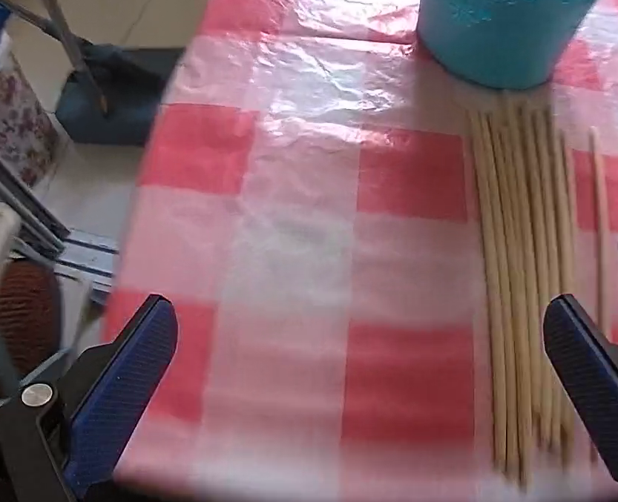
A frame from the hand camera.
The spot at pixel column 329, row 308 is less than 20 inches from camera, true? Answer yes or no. yes
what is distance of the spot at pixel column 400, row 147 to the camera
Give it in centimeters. It's about 23.8 centimeters away.
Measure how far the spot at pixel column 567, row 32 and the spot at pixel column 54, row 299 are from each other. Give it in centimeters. I get 52.6 centimeters.
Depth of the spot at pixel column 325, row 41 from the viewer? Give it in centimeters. Looks like 26.6 centimeters.
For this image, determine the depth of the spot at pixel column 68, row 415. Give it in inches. It's about 2.9 inches away.
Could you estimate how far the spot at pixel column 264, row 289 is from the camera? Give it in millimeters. I'd say 206 millimeters.
